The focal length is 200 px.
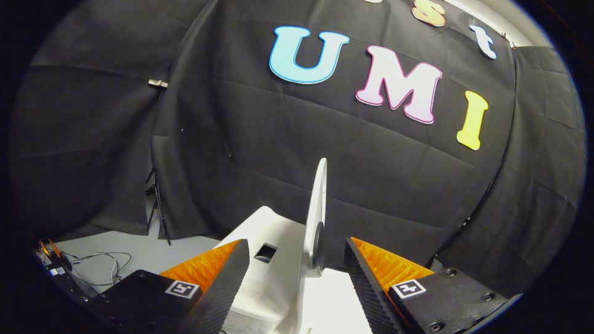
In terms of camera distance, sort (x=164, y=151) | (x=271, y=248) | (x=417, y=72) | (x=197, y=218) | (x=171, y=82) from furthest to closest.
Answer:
(x=197, y=218)
(x=164, y=151)
(x=171, y=82)
(x=417, y=72)
(x=271, y=248)

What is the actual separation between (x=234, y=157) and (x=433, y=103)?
1011 mm

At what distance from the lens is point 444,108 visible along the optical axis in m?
0.684

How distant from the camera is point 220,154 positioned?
0.950 metres

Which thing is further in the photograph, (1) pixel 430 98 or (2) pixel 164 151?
(2) pixel 164 151

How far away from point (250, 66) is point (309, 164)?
23.55 inches

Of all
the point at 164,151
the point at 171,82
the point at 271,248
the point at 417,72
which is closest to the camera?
the point at 271,248

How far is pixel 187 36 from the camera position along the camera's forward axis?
0.682 metres

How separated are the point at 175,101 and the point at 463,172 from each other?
1574mm

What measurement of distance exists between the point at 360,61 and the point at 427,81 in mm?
337

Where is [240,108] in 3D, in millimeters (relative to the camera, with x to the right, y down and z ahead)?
(-268, -312, 859)

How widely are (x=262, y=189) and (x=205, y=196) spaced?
375 millimetres

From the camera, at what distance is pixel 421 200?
83.5cm

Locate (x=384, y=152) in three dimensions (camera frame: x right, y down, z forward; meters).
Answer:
(0.389, -0.067, 0.810)

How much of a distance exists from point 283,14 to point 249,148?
0.804 m

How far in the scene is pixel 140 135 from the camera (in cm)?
77.0

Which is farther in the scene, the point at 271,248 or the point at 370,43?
the point at 370,43

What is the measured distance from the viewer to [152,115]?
79.0 centimetres

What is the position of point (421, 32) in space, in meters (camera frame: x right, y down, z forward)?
(0.623, -0.757, 0.581)

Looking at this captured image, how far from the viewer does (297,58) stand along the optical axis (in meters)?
0.747

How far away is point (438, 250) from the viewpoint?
0.896 meters

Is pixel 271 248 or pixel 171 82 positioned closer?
pixel 271 248

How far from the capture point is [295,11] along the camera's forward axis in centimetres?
66.4
